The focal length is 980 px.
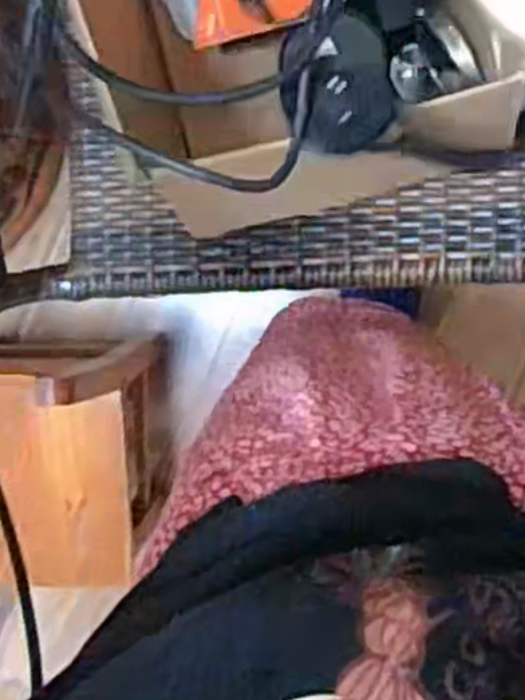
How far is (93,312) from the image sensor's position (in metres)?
1.286

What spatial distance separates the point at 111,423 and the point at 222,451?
1.729ft

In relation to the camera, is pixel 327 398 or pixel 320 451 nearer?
pixel 320 451

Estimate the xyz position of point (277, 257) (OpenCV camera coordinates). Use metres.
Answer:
(0.014, -0.081, 0.848)

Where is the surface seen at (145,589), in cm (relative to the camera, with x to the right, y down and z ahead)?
(-4.5, 9.3, 39.8)

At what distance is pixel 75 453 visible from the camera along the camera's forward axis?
108.1 centimetres

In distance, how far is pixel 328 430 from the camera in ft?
1.605

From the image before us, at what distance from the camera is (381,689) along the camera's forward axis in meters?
0.259

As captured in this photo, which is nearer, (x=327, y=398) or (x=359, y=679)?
(x=359, y=679)

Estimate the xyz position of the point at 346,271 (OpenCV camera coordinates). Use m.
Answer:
(0.072, -0.068, 0.831)

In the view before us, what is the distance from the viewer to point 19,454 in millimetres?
1081

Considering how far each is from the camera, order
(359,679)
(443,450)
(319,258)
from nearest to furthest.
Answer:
(359,679) < (443,450) < (319,258)

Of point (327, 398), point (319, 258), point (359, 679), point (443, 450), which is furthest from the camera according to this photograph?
point (319, 258)

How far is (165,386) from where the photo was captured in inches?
50.02

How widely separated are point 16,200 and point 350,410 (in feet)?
2.653

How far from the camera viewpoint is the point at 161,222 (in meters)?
0.859

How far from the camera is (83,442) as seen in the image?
1.074 meters

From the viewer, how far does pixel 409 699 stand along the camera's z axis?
0.861 ft

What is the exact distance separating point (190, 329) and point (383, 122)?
0.798 m

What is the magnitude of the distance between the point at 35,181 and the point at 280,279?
0.504m

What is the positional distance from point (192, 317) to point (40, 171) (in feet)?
0.859

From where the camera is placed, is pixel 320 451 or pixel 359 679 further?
pixel 320 451

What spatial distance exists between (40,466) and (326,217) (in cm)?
45.1
